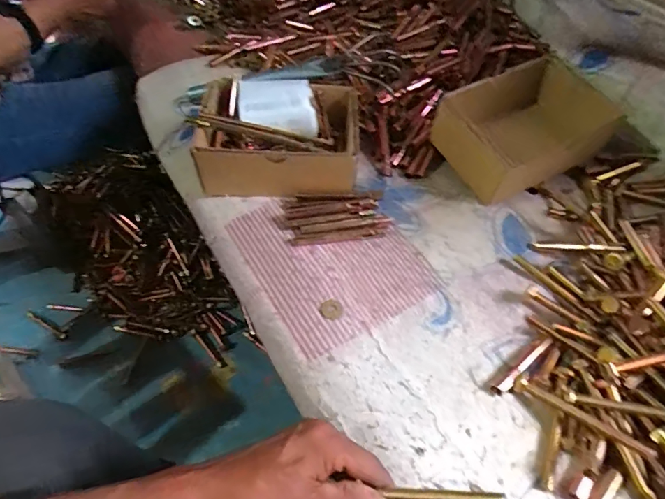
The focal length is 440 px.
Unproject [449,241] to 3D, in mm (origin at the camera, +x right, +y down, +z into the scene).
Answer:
(132, -9, 502)

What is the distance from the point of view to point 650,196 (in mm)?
563

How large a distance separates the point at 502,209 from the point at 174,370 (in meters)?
0.720

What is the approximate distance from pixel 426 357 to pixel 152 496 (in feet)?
0.832

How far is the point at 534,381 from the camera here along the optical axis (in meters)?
0.397

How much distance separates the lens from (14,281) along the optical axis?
99.9cm

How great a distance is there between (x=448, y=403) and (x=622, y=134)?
472mm

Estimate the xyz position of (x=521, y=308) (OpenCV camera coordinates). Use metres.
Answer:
(0.193, 0.060, 0.453)

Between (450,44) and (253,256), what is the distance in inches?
17.46

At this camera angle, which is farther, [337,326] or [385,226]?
[385,226]

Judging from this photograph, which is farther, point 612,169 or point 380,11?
point 380,11

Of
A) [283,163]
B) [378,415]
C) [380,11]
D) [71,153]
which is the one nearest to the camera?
[378,415]

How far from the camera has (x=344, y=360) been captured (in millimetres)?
409

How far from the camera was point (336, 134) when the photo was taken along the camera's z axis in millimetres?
593

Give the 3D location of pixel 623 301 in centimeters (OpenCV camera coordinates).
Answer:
(27.8, 5.0, 42.5)

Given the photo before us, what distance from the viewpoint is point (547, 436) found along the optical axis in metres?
0.371

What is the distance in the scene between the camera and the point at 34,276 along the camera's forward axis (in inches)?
39.74

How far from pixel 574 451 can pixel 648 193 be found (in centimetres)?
36.8

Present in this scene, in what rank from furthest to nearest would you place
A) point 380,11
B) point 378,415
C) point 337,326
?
point 380,11 > point 337,326 > point 378,415

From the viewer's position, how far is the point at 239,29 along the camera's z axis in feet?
2.505

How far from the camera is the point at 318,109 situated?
52.7 centimetres

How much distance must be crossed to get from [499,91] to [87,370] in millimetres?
913

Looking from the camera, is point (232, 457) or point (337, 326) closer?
point (232, 457)
